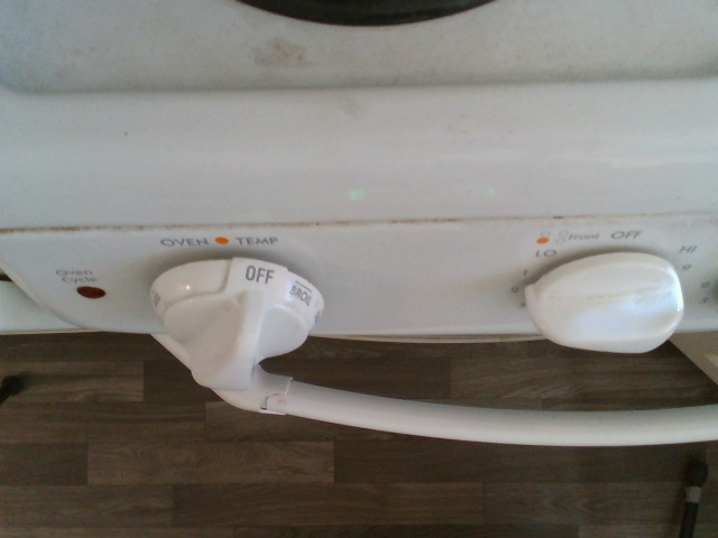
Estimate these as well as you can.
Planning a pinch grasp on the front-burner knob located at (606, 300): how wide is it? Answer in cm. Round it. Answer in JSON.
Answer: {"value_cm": 3}
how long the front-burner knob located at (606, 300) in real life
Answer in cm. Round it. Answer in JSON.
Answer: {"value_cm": 5}
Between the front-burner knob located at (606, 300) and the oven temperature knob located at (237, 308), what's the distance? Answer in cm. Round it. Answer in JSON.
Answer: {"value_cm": 12}
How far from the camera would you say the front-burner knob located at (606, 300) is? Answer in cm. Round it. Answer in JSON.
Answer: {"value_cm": 23}
